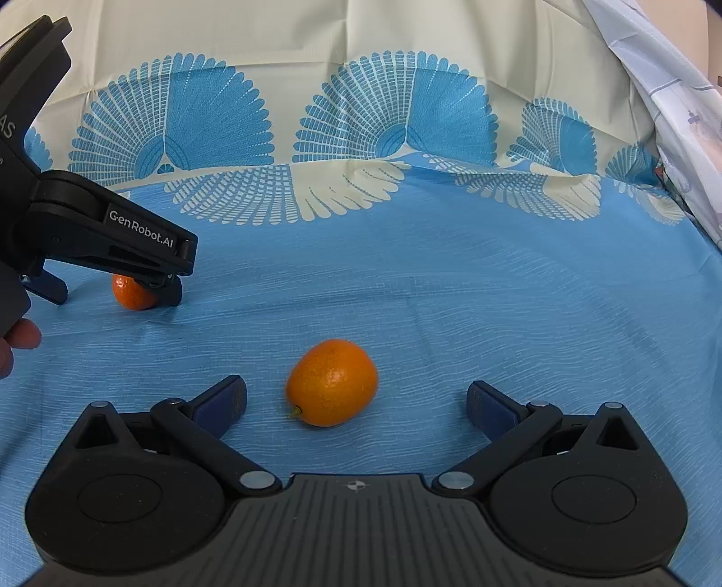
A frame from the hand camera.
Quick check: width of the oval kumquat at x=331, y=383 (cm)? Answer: About 3.9 cm.
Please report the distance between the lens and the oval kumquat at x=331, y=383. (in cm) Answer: About 12.5 cm.
